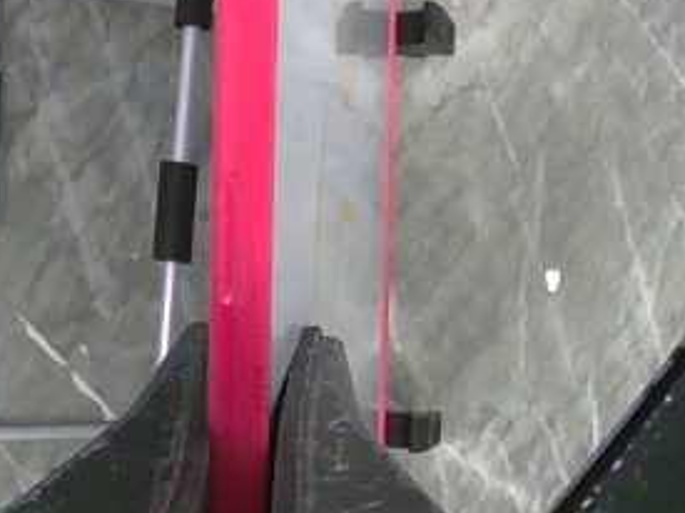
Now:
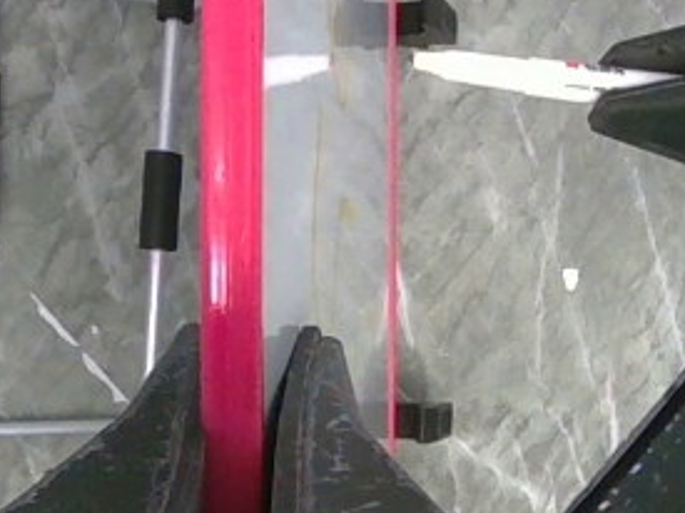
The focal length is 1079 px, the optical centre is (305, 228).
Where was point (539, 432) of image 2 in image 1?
[523, 433]
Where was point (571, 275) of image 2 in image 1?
[553, 276]
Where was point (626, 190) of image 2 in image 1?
[605, 191]
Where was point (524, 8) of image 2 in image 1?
[503, 11]
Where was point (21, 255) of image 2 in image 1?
[8, 275]
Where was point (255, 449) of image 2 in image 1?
on the gripper
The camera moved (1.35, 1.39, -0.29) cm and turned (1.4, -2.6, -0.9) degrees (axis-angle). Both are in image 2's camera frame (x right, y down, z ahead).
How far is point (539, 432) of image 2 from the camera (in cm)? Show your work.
Match in image 1: (523, 433)
Lens distortion: small
With the camera's turn undone = (523, 433) rotated by (-1.4, 2.6, 0.9) degrees = (572, 467)
Parallax in y = 467 - 432 = 35 px
Pixels from centre = 467 - 228 = 239 px
Depth = (focal length * move down - pixels from centre * move ahead) / parallax = (1079 * 1.39 - 239 * (-0.29)) / 35 = (1499.81 - (-69.31)) / 35 = 1569.12 / 35 = 44.8 cm
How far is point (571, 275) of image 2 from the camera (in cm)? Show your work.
Match in image 1: (553, 276)
Lens distortion: small
With the camera's turn undone = (553, 276) rotated by (-1.4, 2.6, 0.9) degrees = (605, 307)
Parallax in x = 605 - 571 = 34 px
Pixels from centre = 605 - 305 = 300 px
Depth = (focal length * move right - pixels from centre * move ahead) / parallax = (1079 * 1.35 - 300 * (-0.29)) / 34 = (1456.65 - (-87)) / 34 = 1543.65 / 34 = 45.4 cm
